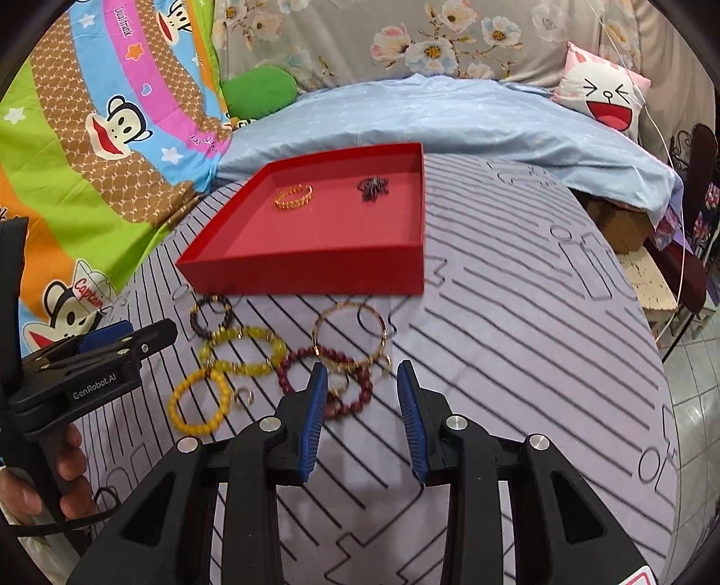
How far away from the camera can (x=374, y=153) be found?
0.353 m

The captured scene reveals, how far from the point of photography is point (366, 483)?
0.137m

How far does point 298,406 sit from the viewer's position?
8.9cm

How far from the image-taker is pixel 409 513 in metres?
0.120

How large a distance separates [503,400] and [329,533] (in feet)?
0.437

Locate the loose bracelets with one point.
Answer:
[252,355]

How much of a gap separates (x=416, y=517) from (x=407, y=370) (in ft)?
0.302

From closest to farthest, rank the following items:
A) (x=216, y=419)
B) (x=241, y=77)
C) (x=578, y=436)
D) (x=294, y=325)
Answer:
(x=578, y=436) < (x=216, y=419) < (x=294, y=325) < (x=241, y=77)

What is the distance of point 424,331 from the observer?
19.8 cm

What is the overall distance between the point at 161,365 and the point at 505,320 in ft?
1.029

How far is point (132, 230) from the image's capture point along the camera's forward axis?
1.292ft

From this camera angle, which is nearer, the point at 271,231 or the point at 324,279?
the point at 324,279

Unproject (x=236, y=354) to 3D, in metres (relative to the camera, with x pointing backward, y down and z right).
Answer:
(-0.217, 0.044, -0.106)

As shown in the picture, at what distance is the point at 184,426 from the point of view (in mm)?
174

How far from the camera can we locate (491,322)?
190 mm

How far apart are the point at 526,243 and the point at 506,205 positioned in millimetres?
74

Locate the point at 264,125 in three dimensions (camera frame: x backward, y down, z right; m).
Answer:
(-0.741, -0.582, -0.320)

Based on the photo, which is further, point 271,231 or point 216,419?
point 271,231
